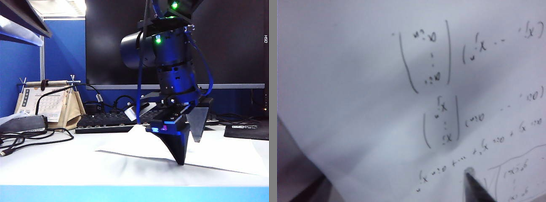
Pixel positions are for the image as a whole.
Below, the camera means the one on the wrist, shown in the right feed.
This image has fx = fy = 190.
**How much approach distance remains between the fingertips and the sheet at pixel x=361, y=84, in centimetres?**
approximately 1.0 centimetres

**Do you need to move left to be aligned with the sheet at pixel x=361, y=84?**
yes

